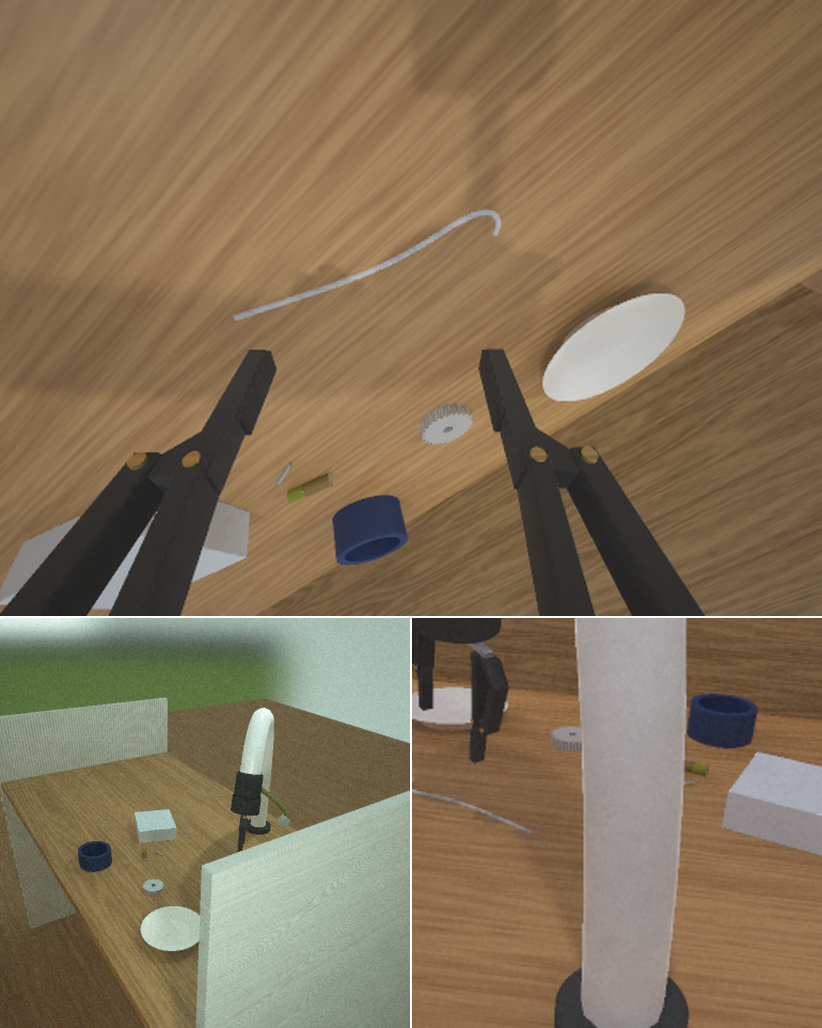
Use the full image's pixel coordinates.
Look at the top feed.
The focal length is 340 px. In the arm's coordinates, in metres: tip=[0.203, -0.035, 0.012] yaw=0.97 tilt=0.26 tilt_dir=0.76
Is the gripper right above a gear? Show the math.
Gear: at (445, 418)
Going straight down, the gripper lands at: (346, 246)
Gap right in the image ≈ 0.077 m
Gap up in the image ≈ -0.208 m
Image right, in the arm's axes = (cos(yaw), sin(yaw)) = (cos(0.97), sin(0.97)) = (0.565, 0.825)
Image up, in the arm's axes = (-sin(yaw), cos(yaw)) = (-0.825, 0.565)
Move = gap right × image right + gap up × image up = 0.077 × (0.565, 0.825) + (-0.208) × (-0.825, 0.565) = (0.215, -0.054) m
Target = tip + move = (0.203, -0.035) + (0.215, -0.054) = (0.418, -0.089) m
Distance to move = √(0.215² + (-0.054)²) = 0.222 m
Lined up (within 0.02 m)? 0.222 ≥ 0.02, so no
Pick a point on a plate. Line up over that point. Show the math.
Plate: at (612, 347)
Going straight down, the gripper lands at: (346, 246)
Gap right in the image ≈ 0.274 m
Gap up in the image ≈ -0.165 m
Image right, in the arm's axes = (cos(yaw), sin(yaw)) = (cos(0.97), sin(0.97)) = (0.565, 0.825)
Image up, in the arm's axes = (-sin(yaw), cos(yaw)) = (-0.825, 0.565)
Move = gap right × image right + gap up × image up = 0.274 × (0.565, 0.825) + (-0.165) × (-0.825, 0.565) = (0.291, 0.133) m
Target = tip + move = (0.203, -0.035) + (0.291, 0.133) = (0.494, 0.098) m
Distance to move = √(0.291² + 0.133²) = 0.320 m
Lined up before the move (within 0.02 m)? 0.320 ≥ 0.02, so no
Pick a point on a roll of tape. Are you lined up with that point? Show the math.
Roll of tape: at (368, 526)
Going straight down, the gripper lands at: (346, 246)
Gap right in the image ≈ -0.020 m, ignoring height (the point only appears right of the landing spot because of the viewpoint)
Gap up in the image ≈ -0.386 m
Image right, in the arm's axes = (cos(yaw), sin(yaw)) = (cos(0.97), sin(0.97)) = (0.565, 0.825)
Image up, in the arm's axes = (-sin(yaw), cos(yaw)) = (-0.825, 0.565)
Move = gap right × image right + gap up × image up = -0.020 × (0.565, 0.825) + (-0.386) × (-0.825, 0.565) = (0.307, -0.235) m
Target = tip + move = (0.203, -0.035) + (0.307, -0.235) = (0.510, -0.270) m
Distance to move = √(0.307² + (-0.235)²) = 0.387 m
Lined up (within 0.02 m)? 0.387 ≥ 0.02, so no
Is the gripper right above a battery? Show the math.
Battery: at (310, 488)
Going straight down, the gripper lands at: (346, 246)
Gap right in the image ≈ -0.074 m
Gap up in the image ≈ -0.288 m
Image right, in the arm's axes = (cos(yaw), sin(yaw)) = (cos(0.97), sin(0.97)) = (0.565, 0.825)
Image up, in the arm's axes = (-sin(yaw), cos(yaw)) = (-0.825, 0.565)
Move = gap right × image right + gap up × image up = -0.074 × (0.565, 0.825) + (-0.288) × (-0.825, 0.565) = (0.196, -0.224) m
Target = tip + move = (0.203, -0.035) + (0.196, -0.224) = (0.399, -0.259) m
Distance to move = √(0.196² + (-0.224)²) = 0.298 m
Lined up (within 0.02 m)? 0.298 ≥ 0.02, so no
